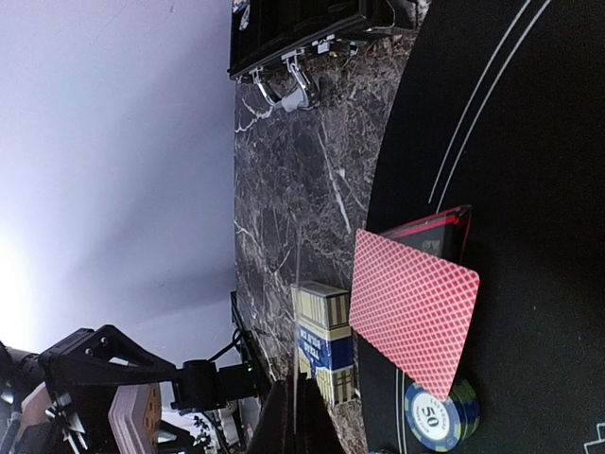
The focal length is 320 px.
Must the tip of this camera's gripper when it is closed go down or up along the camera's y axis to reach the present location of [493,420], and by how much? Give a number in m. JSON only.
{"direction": "down", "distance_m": 0.033}

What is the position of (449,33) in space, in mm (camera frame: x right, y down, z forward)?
(68, -85, 113)

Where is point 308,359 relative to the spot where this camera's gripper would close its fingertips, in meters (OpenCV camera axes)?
(0.012, 0.059, 0.164)

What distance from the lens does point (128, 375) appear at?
181 mm

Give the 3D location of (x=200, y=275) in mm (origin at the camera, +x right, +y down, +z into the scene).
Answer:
(-191, 99, 643)

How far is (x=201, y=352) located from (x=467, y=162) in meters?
0.732

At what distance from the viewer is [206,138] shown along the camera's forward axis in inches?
21.67

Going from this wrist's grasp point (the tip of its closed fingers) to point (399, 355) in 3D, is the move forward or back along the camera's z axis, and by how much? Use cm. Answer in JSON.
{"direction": "forward", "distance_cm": 5.8}

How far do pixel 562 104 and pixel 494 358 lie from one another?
0.101m

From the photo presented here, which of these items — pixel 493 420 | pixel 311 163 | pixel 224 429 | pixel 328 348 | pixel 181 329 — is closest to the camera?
pixel 493 420

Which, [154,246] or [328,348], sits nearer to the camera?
[328,348]

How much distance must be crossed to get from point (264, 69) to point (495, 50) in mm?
229

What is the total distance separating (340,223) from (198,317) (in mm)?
546

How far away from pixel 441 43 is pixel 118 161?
1.765ft

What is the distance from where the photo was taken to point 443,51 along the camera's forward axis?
119 mm

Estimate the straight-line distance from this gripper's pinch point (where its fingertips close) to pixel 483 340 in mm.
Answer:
84

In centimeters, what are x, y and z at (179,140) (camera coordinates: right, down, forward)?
(-20.2, -15.3, 53.3)

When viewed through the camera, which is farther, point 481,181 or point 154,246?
point 154,246

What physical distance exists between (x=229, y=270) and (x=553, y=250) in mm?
623

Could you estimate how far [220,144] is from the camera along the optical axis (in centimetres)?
56.3

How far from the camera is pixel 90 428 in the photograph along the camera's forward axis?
178 mm

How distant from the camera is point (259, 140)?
391mm

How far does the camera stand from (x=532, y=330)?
0.094 metres

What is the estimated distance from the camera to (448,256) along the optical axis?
0.417ft

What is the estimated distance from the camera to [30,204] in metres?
0.459

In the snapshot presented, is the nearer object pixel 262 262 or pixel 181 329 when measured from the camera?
pixel 262 262

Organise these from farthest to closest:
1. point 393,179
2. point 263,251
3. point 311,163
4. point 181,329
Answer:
point 181,329
point 263,251
point 311,163
point 393,179
